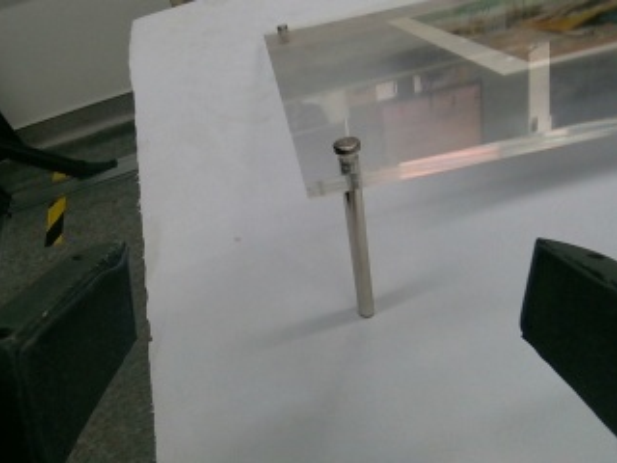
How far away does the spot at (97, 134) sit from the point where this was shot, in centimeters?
roughly 143.4 cm
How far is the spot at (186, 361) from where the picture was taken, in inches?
roughly 6.2 in
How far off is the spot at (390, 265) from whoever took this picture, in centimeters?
roughly 17.4 cm
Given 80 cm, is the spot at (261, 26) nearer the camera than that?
yes
